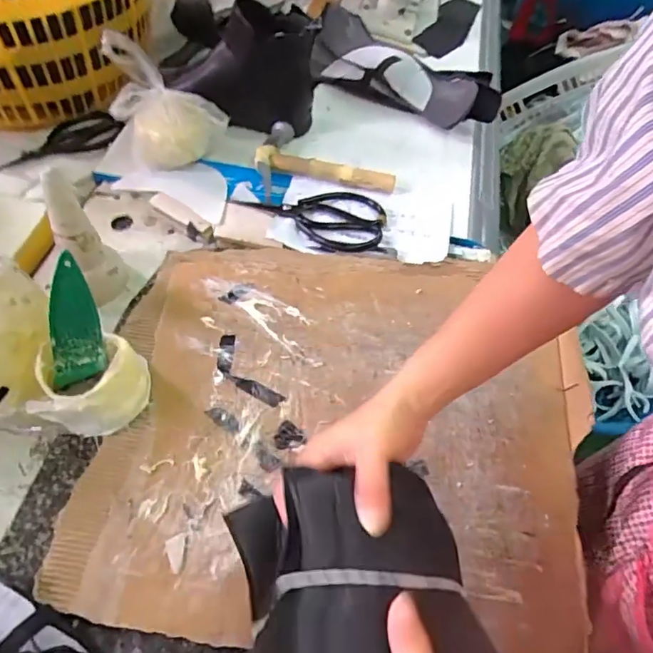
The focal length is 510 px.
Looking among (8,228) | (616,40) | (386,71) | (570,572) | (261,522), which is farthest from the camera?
(616,40)

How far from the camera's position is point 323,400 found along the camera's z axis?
472mm

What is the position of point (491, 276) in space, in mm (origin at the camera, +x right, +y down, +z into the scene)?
(119, -36, 371)

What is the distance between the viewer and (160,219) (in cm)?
62.6

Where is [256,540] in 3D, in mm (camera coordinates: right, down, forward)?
(-47, 142, 341)

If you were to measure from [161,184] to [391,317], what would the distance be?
334 millimetres

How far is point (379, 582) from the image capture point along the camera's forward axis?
29.3cm

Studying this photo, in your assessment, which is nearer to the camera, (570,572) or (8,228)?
(570,572)

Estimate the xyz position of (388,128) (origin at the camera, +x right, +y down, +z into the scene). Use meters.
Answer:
(0.091, -0.293, 0.760)

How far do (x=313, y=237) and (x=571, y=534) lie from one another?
395mm

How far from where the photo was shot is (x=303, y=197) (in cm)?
64.8

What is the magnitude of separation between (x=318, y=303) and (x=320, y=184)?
0.20 meters

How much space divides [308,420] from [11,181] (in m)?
0.52

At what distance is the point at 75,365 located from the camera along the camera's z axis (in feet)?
1.42

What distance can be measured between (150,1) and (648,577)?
90.5 centimetres

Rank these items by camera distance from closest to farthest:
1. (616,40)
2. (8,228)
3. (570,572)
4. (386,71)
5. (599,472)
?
1. (570,572)
2. (599,472)
3. (8,228)
4. (386,71)
5. (616,40)

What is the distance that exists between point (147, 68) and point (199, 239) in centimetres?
22.4

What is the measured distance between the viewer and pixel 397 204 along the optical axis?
658 millimetres

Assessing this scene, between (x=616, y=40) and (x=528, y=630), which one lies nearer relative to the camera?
(x=528, y=630)

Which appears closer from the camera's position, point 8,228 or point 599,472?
point 599,472

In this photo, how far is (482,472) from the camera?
17.48 inches

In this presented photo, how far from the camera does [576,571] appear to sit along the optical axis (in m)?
0.40

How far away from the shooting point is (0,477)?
1.457 ft
